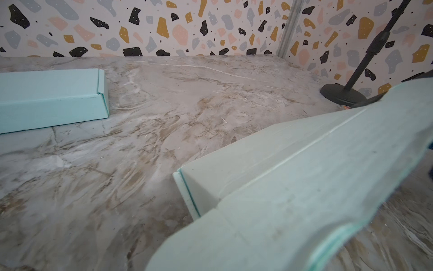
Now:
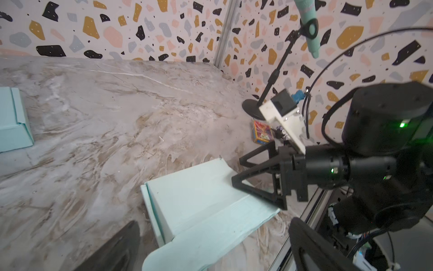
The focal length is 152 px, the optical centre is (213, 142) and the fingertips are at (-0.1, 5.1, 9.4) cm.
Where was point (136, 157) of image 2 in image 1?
[197, 136]
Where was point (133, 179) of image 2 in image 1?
[193, 157]
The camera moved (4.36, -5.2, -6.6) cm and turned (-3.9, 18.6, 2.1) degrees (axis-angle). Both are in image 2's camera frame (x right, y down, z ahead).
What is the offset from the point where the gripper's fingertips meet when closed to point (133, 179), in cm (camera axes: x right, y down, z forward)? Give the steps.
Match in image 1: (193, 157)
Lens distortion: small, but non-square pixels can throw off triangulation
Depth by eye ≈ 27.1 cm
Right of the camera ≈ -14.3 cm
Down from the camera ≈ 6.1 cm
Offset = (right, down, depth) - fingertips = (-14.3, 6.1, 27.1) - (-0.1, 5.1, 9.4) = (-14.2, 1.0, 17.7) cm
Would the fingertips close on that exact spot? no
